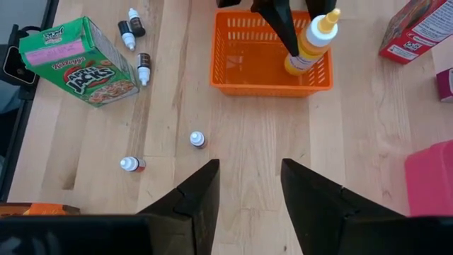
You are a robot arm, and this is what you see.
The side of the gripper that the yellow squeeze bottle is on is the right.
From the end effector fingertips to the orange basket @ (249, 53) it is 0.281 m.
To center the green cereal box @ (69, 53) on the tool axis, the gripper moves 0.172 m to the left and 0.047 m up.
The camera is separated from the green cereal box by 0.232 m.
To be aimed dead at the yellow squeeze bottle, I should move in my camera view up.
